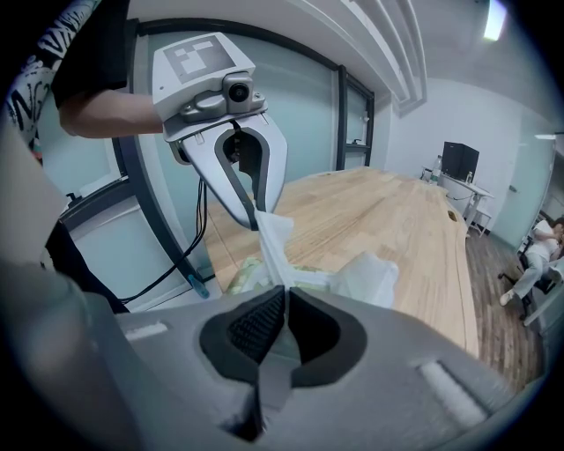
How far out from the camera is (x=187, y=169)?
627mm

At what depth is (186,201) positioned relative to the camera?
0.690 m

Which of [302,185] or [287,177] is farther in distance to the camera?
[287,177]

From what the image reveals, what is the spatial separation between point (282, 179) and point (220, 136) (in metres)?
0.068

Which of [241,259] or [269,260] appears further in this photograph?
[241,259]

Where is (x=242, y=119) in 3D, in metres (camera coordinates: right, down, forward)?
(-0.041, -0.098, 0.106)

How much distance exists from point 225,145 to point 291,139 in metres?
1.092

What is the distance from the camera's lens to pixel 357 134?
158.9cm

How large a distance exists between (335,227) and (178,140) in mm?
312

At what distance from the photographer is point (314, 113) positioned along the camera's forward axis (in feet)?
3.349

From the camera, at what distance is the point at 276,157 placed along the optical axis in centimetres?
11.4

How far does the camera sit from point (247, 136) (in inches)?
4.39

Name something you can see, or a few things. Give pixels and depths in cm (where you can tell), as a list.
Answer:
- loose white sheet (378, 274)
- white wipe (272, 243): 10.0 cm
- monitor (461, 159)
- pale green wet-wipe pack (304, 280)

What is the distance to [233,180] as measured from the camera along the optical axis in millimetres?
102

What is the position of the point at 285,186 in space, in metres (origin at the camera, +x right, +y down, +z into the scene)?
(0.000, -0.164, 0.600)

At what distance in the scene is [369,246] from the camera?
0.239 m

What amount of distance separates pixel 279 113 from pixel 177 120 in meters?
1.052

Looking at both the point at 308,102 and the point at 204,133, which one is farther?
the point at 308,102
